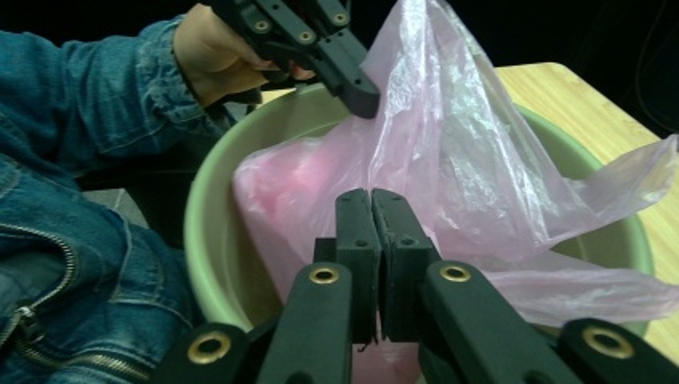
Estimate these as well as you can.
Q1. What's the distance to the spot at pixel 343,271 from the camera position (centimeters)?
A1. The depth is 7.1 centimeters.

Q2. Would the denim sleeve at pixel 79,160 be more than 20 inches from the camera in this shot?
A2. No

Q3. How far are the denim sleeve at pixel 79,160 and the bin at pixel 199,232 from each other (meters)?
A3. Close to 0.298 meters.

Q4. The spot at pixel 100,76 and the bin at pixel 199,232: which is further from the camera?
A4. Probably the spot at pixel 100,76.

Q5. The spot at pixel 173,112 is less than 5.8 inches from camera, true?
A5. No

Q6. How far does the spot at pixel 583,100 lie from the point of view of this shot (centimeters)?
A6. Somewhere near 58.6 centimeters.

